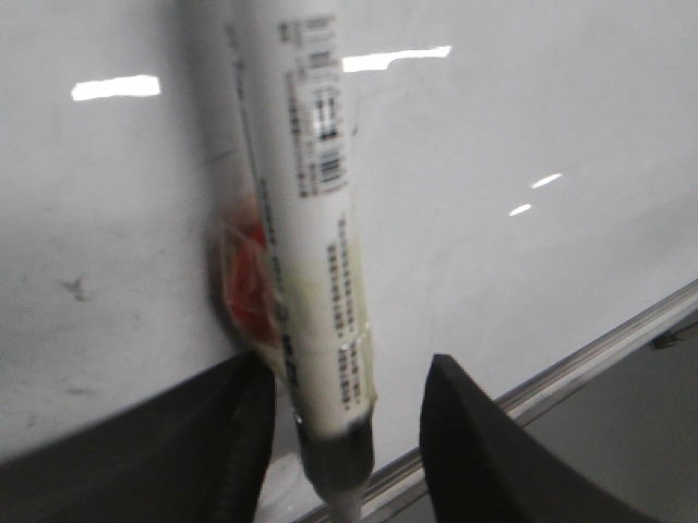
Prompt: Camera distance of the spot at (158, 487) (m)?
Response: Approximately 0.066 meters.

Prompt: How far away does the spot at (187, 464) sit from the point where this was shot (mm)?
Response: 72 millimeters.

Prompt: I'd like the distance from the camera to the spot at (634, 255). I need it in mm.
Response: It's about 221 millimeters away.

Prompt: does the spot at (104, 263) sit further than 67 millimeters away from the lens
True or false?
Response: True.

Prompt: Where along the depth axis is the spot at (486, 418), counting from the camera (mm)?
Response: Maybe 87 millimeters.

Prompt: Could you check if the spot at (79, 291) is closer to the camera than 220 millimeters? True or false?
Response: True.

